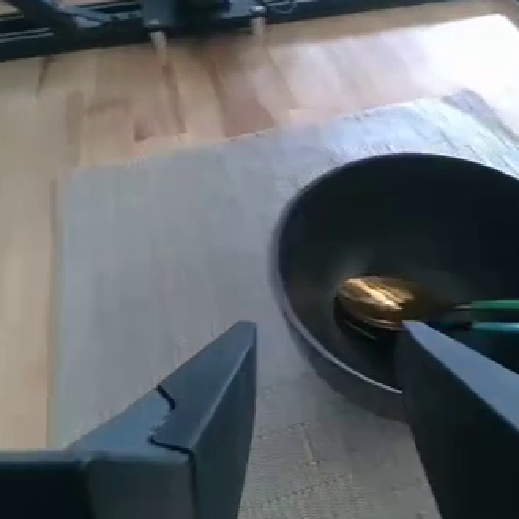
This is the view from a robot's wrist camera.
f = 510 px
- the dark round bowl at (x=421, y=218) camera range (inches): 11.5
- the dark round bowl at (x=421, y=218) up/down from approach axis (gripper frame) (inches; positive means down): 1.1
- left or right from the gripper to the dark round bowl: right
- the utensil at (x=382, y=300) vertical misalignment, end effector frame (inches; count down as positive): 2.5
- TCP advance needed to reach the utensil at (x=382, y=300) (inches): 5.9
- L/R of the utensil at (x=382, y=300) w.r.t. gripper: right
